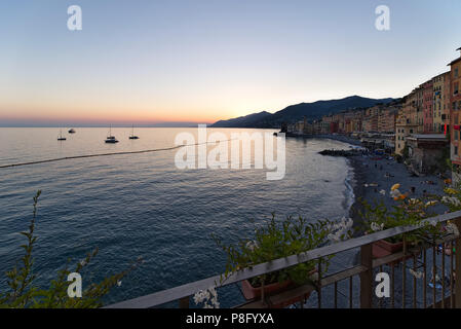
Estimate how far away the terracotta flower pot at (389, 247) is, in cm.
300.2
